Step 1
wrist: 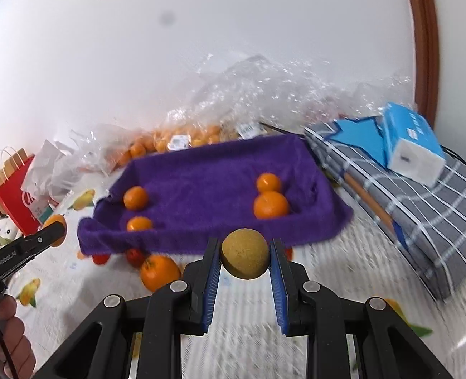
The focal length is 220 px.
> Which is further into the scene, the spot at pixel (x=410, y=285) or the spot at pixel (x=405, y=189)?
spot at pixel (x=405, y=189)
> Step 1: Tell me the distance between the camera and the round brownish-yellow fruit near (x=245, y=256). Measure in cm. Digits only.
10
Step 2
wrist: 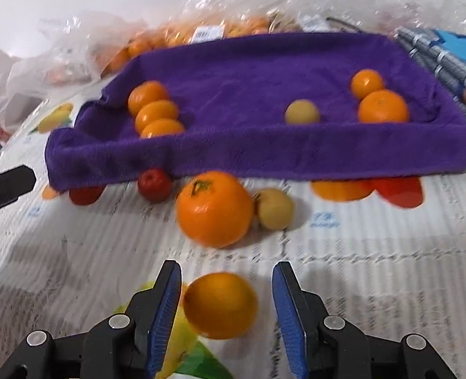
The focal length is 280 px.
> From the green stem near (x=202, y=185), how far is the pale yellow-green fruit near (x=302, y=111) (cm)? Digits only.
10
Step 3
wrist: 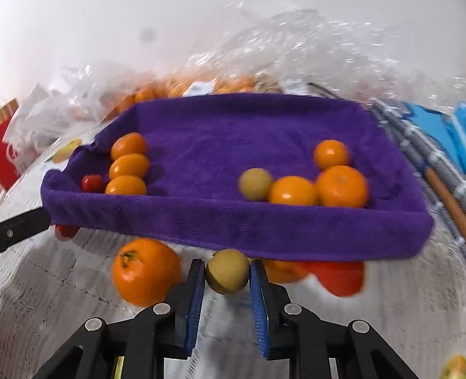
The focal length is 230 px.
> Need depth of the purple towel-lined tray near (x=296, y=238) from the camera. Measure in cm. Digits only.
13
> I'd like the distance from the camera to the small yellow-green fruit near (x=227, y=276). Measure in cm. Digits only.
11
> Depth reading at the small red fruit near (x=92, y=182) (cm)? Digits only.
19
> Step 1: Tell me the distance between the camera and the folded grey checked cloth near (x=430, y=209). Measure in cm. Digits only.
19
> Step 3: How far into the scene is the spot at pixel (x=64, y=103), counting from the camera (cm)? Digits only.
29
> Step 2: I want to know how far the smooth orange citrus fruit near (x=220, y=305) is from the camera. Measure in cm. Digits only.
11
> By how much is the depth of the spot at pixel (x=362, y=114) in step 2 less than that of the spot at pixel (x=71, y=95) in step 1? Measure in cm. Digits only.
32
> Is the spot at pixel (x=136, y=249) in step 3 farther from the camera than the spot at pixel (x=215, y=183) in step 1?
Nope.
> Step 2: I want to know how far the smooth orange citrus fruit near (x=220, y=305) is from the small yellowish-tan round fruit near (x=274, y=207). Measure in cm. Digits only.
7
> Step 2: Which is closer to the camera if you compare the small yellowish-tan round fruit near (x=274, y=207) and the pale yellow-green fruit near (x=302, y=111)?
small yellowish-tan round fruit
